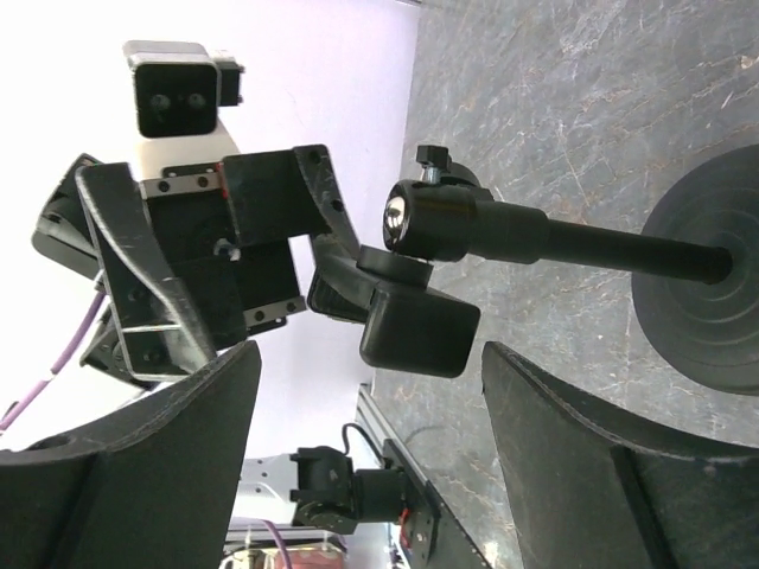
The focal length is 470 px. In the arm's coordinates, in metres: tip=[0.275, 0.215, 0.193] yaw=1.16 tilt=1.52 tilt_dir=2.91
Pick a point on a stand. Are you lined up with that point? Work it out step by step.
Stand: pixel (691, 263)
Spot straight below the gripper: (758, 390)
Error right in the image ≈ 0.012 m (as if seen from straight overhead; perspective puts the point's pixel left of the landing spot)
Error up in the image ≈ 0.051 m
Image right, in the arm's axes = (cos(yaw), sin(yaw)) = (cos(1.16), sin(1.16)) = (0.399, 0.917)
Image up, in the arm's axes = (-sin(yaw), cos(yaw)) = (-0.917, 0.399)
Move = error right * image right + error up * image up = 0.012 * (0.399, 0.917) + 0.051 * (-0.917, 0.399) = (-0.042, 0.031) m
New position = tip + move = (0.275, 0.215) + (-0.042, 0.031) = (0.233, 0.246) m
Distance to move = sqrt((-0.042)^2 + 0.031^2) = 0.052 m
Lined up (within 0.02 m)? 0.052 >= 0.02, so no
